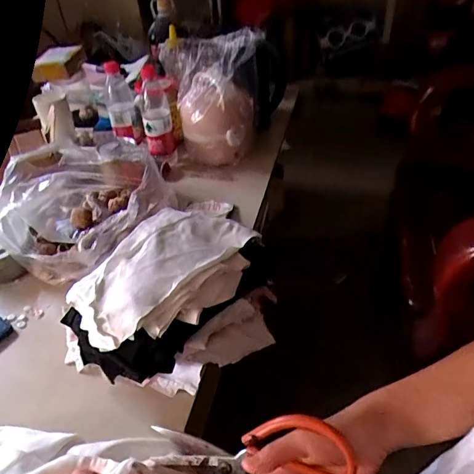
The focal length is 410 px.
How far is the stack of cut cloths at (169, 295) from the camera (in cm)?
57.8
